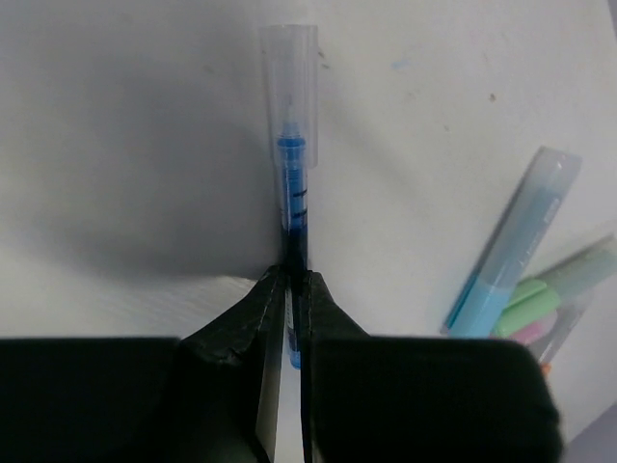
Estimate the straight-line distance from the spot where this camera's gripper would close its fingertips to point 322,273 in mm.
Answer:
18

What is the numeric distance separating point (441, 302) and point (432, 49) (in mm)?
109

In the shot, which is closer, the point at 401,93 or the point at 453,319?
the point at 401,93

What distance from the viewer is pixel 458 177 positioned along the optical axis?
0.13 metres

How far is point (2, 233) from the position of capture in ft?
0.29

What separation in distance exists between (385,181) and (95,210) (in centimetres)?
8.4

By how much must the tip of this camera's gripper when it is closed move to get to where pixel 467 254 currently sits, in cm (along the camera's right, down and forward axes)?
(7.3, -0.9, 1.0)

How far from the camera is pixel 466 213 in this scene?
0.477 ft

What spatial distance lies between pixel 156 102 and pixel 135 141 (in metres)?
0.01

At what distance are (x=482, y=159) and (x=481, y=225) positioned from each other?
0.03 meters

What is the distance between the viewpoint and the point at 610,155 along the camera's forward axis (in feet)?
0.52

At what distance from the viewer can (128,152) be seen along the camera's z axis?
0.09 meters

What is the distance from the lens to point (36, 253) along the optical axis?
9.5 cm

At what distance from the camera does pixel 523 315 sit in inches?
7.89

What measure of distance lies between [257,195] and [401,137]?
4.7 centimetres

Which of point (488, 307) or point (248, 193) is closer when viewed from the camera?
point (248, 193)

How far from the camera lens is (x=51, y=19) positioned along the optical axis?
0.238 feet

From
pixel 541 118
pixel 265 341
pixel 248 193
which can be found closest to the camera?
pixel 265 341

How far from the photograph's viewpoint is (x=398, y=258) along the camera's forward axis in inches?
5.71

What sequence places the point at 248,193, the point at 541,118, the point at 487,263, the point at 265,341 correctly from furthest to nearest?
the point at 487,263 > the point at 541,118 > the point at 248,193 > the point at 265,341

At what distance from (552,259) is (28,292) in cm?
21.5

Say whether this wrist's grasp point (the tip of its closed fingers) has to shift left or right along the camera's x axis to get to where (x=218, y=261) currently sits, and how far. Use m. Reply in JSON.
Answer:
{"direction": "left", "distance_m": 0.022}

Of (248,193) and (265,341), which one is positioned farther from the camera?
(248,193)

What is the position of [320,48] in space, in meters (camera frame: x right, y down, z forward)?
(0.003, -0.046, 0.094)

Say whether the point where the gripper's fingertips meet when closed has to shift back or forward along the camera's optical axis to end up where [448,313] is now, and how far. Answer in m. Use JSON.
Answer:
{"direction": "forward", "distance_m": 0.029}

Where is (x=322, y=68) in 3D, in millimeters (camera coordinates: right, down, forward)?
(4, -42, 97)

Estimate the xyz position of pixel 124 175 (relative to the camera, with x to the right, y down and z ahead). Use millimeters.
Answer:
(-45, -15, 93)
